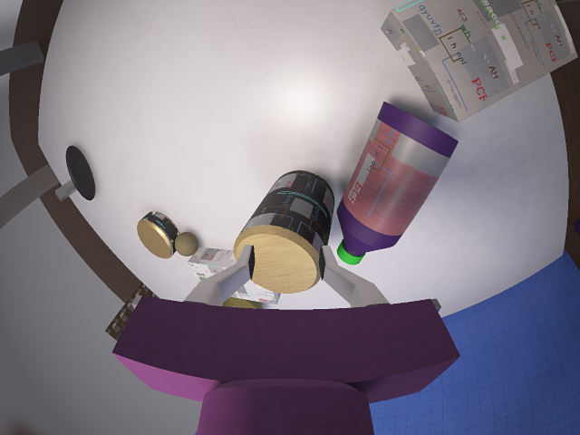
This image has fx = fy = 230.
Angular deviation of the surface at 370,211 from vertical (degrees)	65
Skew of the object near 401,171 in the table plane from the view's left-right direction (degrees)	75
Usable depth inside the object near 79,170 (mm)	10
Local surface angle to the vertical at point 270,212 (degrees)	0
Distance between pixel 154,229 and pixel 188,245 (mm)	65
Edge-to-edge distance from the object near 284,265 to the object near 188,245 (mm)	149
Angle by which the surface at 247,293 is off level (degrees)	0
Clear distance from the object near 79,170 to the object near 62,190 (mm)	15
